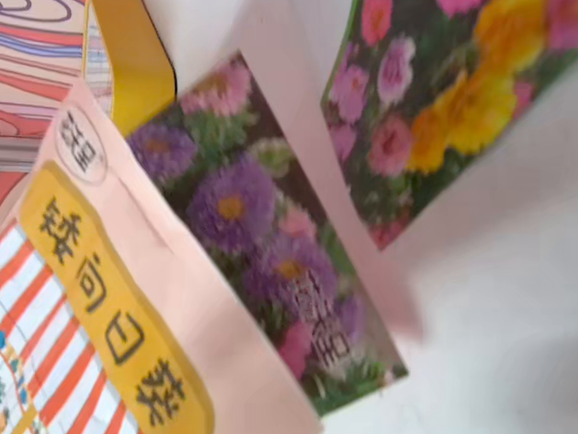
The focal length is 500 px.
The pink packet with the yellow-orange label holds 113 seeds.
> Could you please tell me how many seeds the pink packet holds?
113 seeds
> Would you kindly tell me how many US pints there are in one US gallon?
8 pints
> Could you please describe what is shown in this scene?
Several colourful packets lie on a pale surface, overlapping in places. One is pink with a yellow-orange label bearing Chinese characters and a striped awning design, and two others show photos of bright flowers. Part of a yellow item with a swirly patterned one beside it is visible in the top left corner.
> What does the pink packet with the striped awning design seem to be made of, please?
Paper, it seems
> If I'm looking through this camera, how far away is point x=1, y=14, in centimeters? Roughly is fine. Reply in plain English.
The distance between the camera and point x=1, y=14 comes out to 50 cm.
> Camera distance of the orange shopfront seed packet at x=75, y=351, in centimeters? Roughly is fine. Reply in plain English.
The orange shopfront seed packet at x=75, y=351 has a depth from the camera of 13 cm.
